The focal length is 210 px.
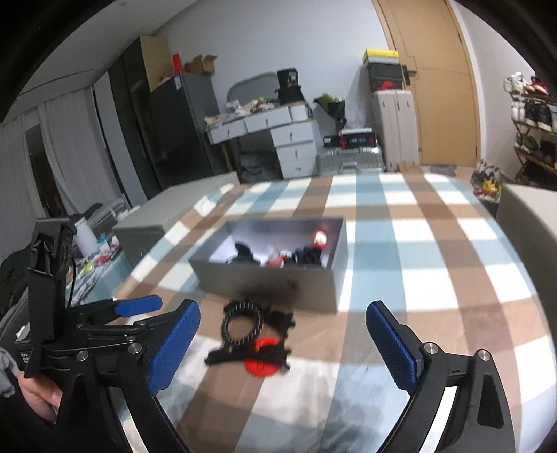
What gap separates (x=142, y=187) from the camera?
2418 millimetres

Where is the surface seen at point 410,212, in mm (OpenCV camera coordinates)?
(229, -53, 341)

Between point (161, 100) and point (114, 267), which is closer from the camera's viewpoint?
point (114, 267)

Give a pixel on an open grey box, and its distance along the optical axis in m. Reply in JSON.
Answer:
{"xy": [264, 282], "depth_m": 0.223}

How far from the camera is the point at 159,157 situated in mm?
2057

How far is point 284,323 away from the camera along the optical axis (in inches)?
8.23

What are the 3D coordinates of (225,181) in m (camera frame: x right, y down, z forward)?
(-0.194, -0.200, 0.671)

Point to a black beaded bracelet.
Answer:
(244, 306)

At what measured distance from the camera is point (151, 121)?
1.812 meters

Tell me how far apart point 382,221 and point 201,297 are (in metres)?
0.313

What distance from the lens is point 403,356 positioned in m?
0.066

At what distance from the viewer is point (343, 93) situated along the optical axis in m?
1.617

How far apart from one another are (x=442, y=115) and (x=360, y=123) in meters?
0.967

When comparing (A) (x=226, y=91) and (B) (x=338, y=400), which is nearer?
(B) (x=338, y=400)

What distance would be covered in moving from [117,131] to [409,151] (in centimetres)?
335.9

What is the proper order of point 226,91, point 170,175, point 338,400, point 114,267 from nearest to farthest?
1. point 338,400
2. point 114,267
3. point 226,91
4. point 170,175

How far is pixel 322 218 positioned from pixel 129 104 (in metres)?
2.951

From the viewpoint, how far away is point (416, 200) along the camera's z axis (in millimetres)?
370

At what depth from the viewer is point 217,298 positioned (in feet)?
0.909
